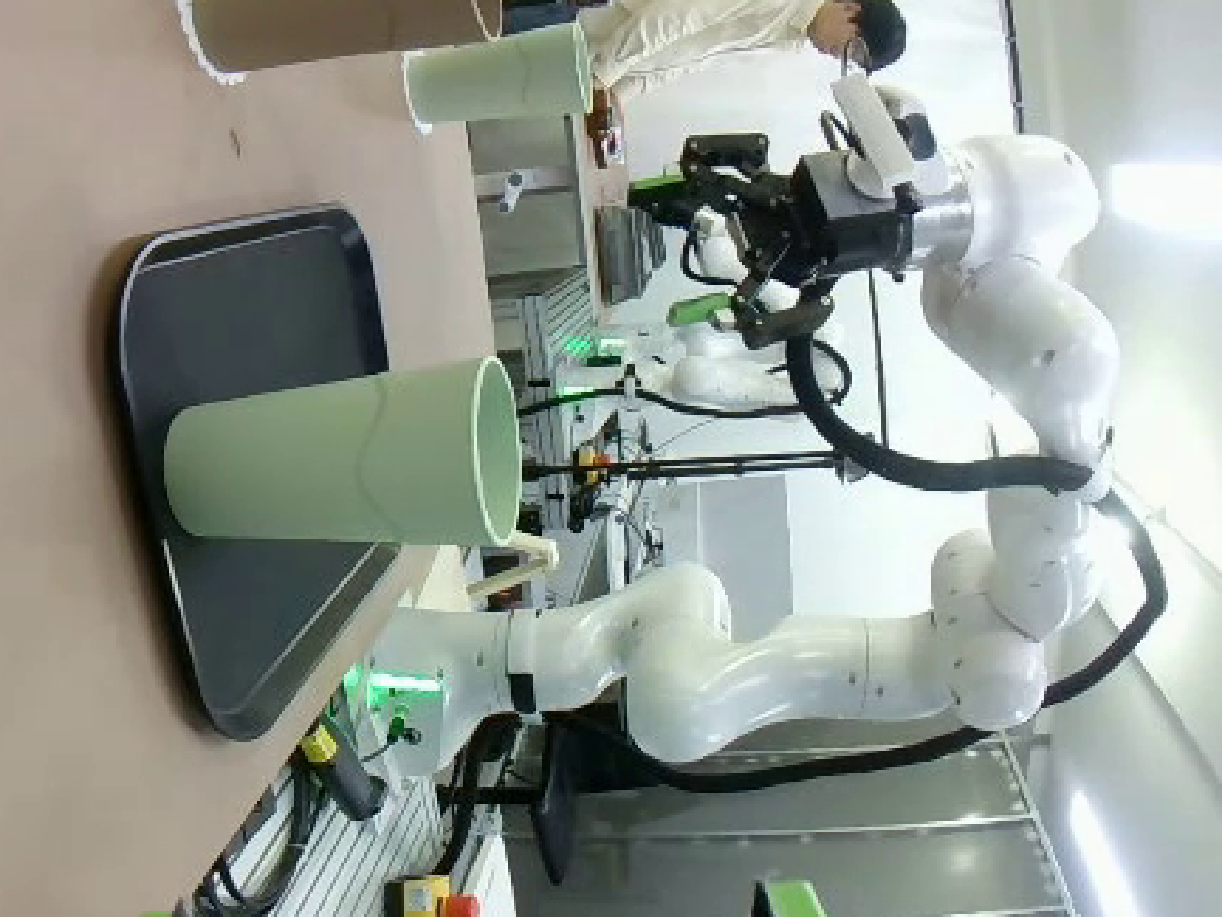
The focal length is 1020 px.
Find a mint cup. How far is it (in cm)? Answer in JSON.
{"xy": [407, 458], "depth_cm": 41.8}
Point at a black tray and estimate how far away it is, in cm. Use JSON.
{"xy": [263, 303], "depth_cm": 59.1}
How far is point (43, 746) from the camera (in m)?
0.38
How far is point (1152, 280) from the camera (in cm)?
257.3
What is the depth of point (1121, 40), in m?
2.39
